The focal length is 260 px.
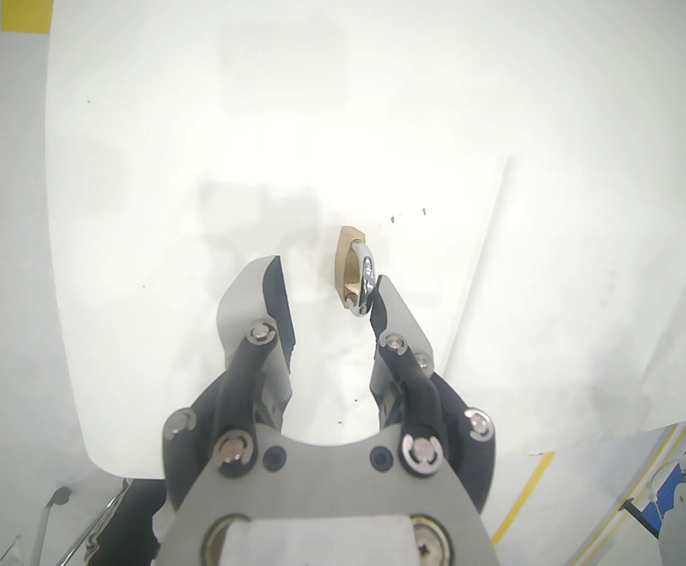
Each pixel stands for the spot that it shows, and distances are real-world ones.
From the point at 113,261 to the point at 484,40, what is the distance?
0.873 feet

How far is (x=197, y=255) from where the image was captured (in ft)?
0.52

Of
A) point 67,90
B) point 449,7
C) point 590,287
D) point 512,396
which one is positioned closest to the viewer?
point 67,90

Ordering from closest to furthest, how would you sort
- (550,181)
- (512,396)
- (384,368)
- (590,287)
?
1. (384,368)
2. (550,181)
3. (590,287)
4. (512,396)

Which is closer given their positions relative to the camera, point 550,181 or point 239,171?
point 239,171

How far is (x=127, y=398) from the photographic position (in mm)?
178

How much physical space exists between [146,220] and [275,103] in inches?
3.93

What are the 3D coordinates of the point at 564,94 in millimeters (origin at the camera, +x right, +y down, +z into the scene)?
(166, -135, 167)

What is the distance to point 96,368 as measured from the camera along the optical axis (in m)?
0.17

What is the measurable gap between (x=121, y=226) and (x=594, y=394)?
19.63 inches

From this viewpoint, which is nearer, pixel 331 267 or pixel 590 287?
pixel 331 267

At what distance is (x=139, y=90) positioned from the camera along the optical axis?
0.12 m

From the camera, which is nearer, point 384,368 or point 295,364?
point 384,368

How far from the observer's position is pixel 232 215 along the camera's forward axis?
15.4 centimetres

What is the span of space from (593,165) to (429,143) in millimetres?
150

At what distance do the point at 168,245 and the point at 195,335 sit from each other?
6.2 cm

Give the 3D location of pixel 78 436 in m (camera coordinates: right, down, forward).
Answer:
(-0.972, 0.585, 0.892)

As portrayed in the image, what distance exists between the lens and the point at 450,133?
0.532 ft

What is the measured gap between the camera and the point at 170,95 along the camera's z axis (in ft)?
0.42

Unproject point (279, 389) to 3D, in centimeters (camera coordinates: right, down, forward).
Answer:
(-1.8, 3.5, 8.4)

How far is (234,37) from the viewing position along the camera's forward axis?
0.13m

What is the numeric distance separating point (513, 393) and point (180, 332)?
311 millimetres

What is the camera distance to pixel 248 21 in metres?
0.12
